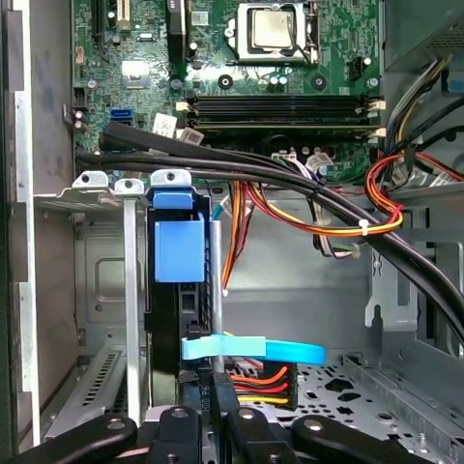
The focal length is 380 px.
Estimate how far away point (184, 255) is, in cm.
16.4
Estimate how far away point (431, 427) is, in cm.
20.5
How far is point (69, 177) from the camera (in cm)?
29.3
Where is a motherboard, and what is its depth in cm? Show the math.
Position in the image: (270, 77)
Opposite edges: (73, 90), (380, 90)
Size in pixels = 380 - 73 = 307 px
Real size: about 24.5 cm
Distance = focal length * real size / size in pixels = 380 * 24.5 / 307 = 30.3 cm
